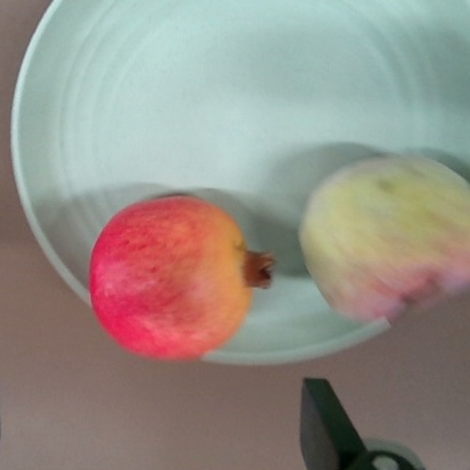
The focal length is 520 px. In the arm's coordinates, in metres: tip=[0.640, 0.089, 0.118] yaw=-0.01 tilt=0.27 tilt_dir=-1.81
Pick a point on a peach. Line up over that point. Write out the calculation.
Peach: pixel (398, 238)
Where the gripper would land: (170, 290)
Error right in the image ≈ 0.092 m
Error up in the image ≈ 0.025 m
Image right, in the arm's axes = (cos(yaw), sin(yaw)) = (cos(-0.01), sin(-0.01)) = (1.000, -0.010)
Image up, in the arm's axes = (-sin(yaw), cos(yaw)) = (0.010, 1.000)
Move = error right × image right + error up × image up = 0.092 × (1.000, -0.010) + 0.025 × (0.010, 1.000) = (0.092, 0.024) m
Goal = tip + move = (0.640, 0.089) + (0.092, 0.024) = (0.732, 0.113) m
Distance to move = √(0.092² + 0.024²) = 0.095 m
Lined up before the move (within 0.02 m)? 0.095 ≥ 0.02, so no
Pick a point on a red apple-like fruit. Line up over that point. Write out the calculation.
Red apple-like fruit: pixel (168, 293)
Where the gripper would land: (170, 290)
Error right in the image ≈ -0.001 m
Error up in the image ≈ -0.002 m
Image right, in the arm's axes = (cos(yaw), sin(yaw)) = (cos(-0.01), sin(-0.01)) = (1.000, -0.010)
Image up, in the arm's axes = (-sin(yaw), cos(yaw)) = (0.010, 1.000)
Move = error right × image right + error up × image up = -0.001 × (1.000, -0.010) + (-0.002) × (0.010, 1.000) = (-0.001, -0.002) m
Goal = tip + move = (0.640, 0.089) + (-0.001, -0.002) = (0.639, 0.087) m
Distance to move = √((-0.001)² + (-0.002)²) = 0.002 m
Lined up before the move (within 0.02 m)? 0.002 < 0.02, so yes
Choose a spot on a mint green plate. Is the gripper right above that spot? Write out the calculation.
Mint green plate: pixel (258, 40)
Where the gripper would land: (170, 290)
Error right in the image ≈ 0.038 m
Error up in the image ≈ 0.096 m
Image right, in the arm's axes = (cos(yaw), sin(yaw)) = (cos(-0.01), sin(-0.01)) = (1.000, -0.010)
Image up, in the arm's axes = (-sin(yaw), cos(yaw)) = (0.010, 1.000)
Move = error right × image right + error up × image up = 0.038 × (1.000, -0.010) + 0.096 × (0.010, 1.000) = (0.039, 0.096) m
Goal = tip + move = (0.640, 0.089) + (0.039, 0.096) = (0.679, 0.185) m
Distance to move = √(0.039² + 0.096²) = 0.104 m
Lined up (within 0.02 m)? 0.104 ≥ 0.02, so no
